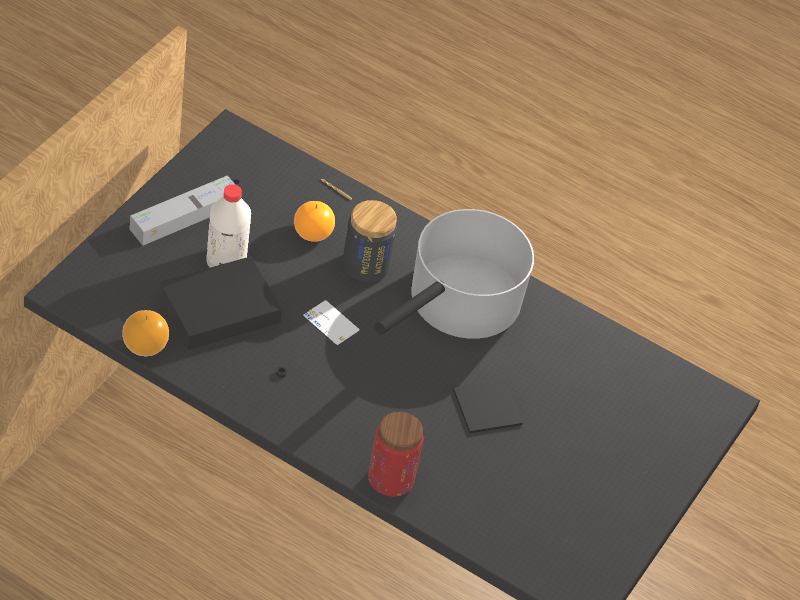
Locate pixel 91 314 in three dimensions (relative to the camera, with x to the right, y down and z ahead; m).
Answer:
(-0.519, 0.024, 3.629)

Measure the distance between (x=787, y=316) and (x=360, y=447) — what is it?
1560 millimetres

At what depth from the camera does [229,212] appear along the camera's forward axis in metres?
3.627

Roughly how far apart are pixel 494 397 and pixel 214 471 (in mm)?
878

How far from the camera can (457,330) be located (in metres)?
3.684

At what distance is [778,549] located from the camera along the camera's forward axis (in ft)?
14.226

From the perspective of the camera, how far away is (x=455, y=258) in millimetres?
3811

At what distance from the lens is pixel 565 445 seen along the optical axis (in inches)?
140.56

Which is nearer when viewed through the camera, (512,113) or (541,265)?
(541,265)

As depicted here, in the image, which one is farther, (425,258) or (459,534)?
(425,258)

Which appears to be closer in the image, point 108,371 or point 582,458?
point 582,458

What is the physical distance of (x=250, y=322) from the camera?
3.628 m

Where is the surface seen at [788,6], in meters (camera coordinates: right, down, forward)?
(0.983, -0.743, 5.462)

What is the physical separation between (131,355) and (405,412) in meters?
0.464

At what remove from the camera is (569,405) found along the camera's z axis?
3628 mm

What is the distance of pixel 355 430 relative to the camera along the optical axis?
3.537 m

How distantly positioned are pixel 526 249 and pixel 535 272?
3.403 ft

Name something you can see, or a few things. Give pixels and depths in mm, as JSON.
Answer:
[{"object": "bottle", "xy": [228, 228], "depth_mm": 3637}, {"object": "jar", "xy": [396, 454], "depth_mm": 3369}]
